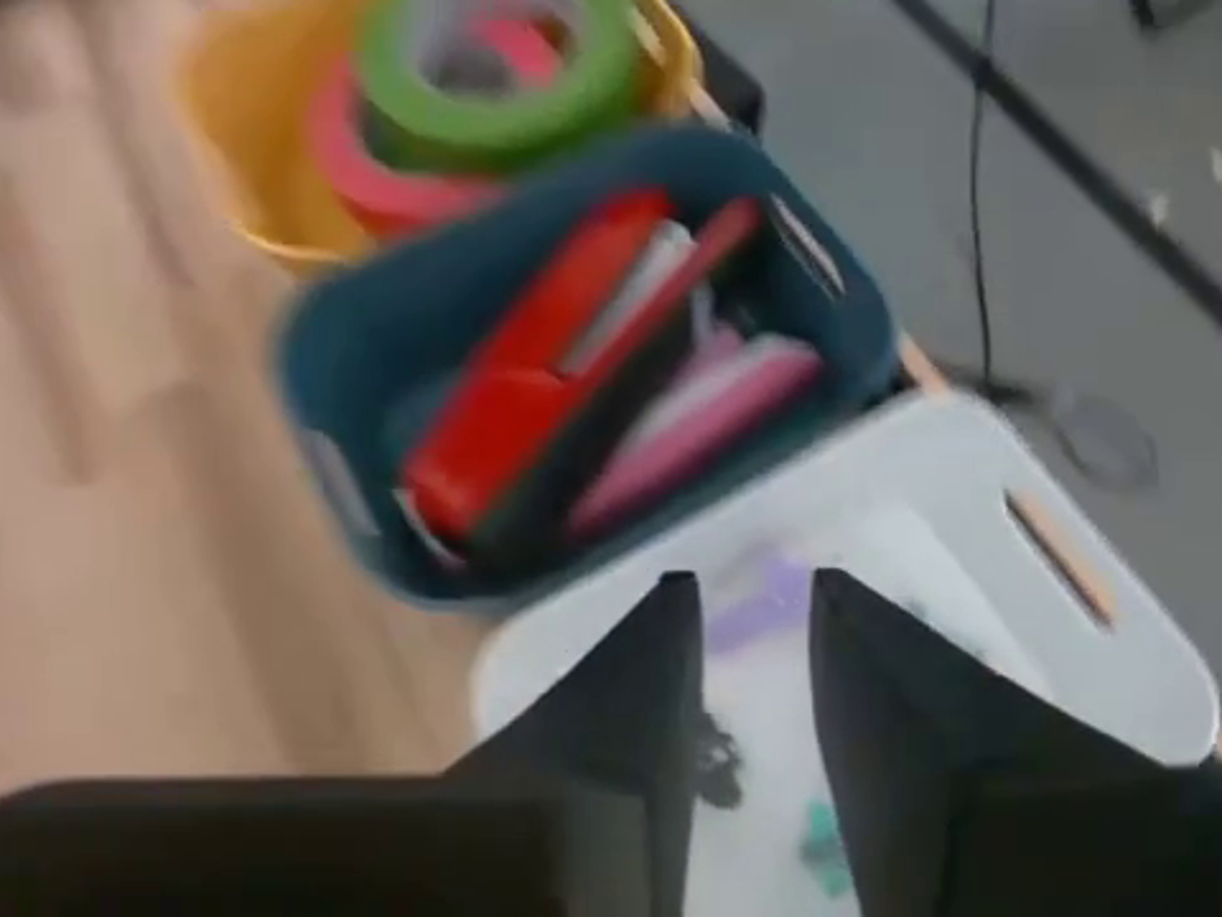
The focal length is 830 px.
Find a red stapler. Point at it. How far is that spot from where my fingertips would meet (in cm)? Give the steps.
Where the fingertips would meet: pixel (763, 605), depth ≈ 10.9 cm
Red stapler: pixel (584, 352), depth ≈ 29.5 cm
Forward = object depth - fingertip depth = 29.5 - 10.9 = 18.6 cm
Right of the fingertips ≈ -4.6 cm
Down from the fingertips ≈ -5.8 cm
Distance = √(forward² + right² + down²) = √(18.6² + (-4.6)² + (-5.8)²) = 20.0 cm
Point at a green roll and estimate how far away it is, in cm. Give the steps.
Pixel: (439, 128)
Opposite edges: (362, 86), (635, 86)
Span in pixels = 635 - 362 = 273 px
Actual span ≈ 11.3 cm
Depth = focal length × actual span / span in pixels = 830 × 11.3 / 273 = 34.4 cm
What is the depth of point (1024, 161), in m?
1.519
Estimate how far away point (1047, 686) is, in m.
0.310
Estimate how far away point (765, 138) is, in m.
1.545
